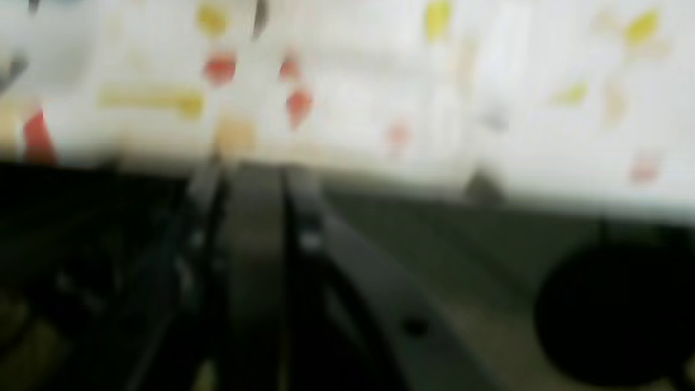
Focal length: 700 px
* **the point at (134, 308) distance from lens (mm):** 82
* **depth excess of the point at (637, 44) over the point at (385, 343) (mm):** 116
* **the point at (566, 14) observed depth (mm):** 193
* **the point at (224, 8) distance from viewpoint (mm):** 193
